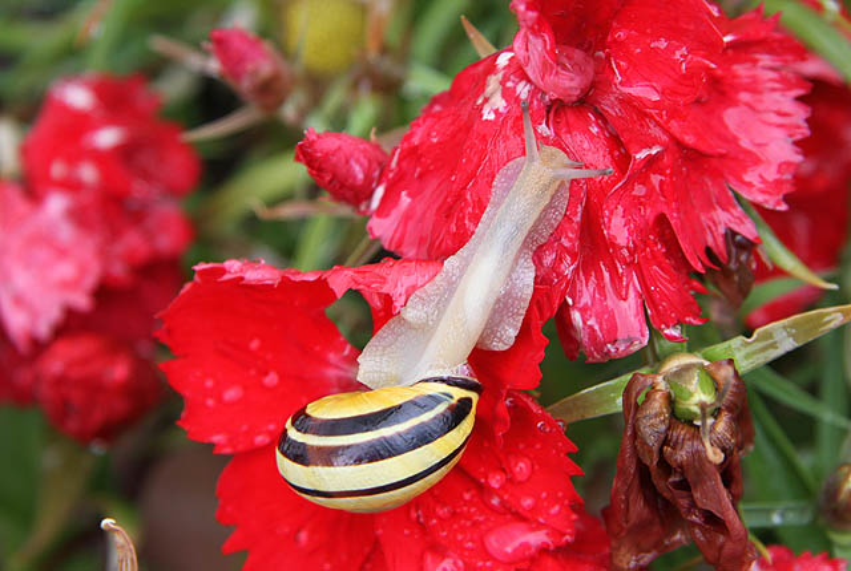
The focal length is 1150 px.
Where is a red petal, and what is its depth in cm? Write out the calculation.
Position in the image: (251, 352)
Endpoints: (186, 429), (315, 279)
Apparent span = √((315 − 186)² + (429 − 279)²) = 198 px
Actual span ≈ 2.2 cm
Depth = focal length × actual span ÷ apparent span = 1150 × 2.2 ÷ 198 = 12.8 cm
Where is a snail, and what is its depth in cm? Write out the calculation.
Position in the image: (432, 355)
Endpoints: (329, 506), (564, 156)
Apparent span = √((564 − 329)² + (506 − 156)²) = 422 px
Actual span ≈ 4.3 cm
Depth = focal length × actual span ÷ apparent span = 1150 × 4.3 ÷ 422 = 11.7 cm
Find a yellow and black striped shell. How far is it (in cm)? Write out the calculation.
Position in the image: (378, 444)
Endpoints: (282, 473), (474, 412)
Apparent span = √((474 − 282)² + (473 − 412)²) = 201 px
Actual span ≈ 1.9 cm
Depth = focal length × actual span ÷ apparent span = 1150 × 1.9 ÷ 201 = 10.9 cm
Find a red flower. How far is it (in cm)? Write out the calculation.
Position in the image: (107, 141)
Endpoints: (33, 126), (198, 162)
Apparent span = √((198 − 33)² + (162 − 126)²) = 169 px
Actual span ≈ 2.9 cm
Depth = focal length × actual span ÷ apparent span = 1150 × 2.9 ÷ 169 = 19.7 cm
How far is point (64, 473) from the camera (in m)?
0.203
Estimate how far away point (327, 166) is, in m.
0.124
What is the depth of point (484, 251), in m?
0.120
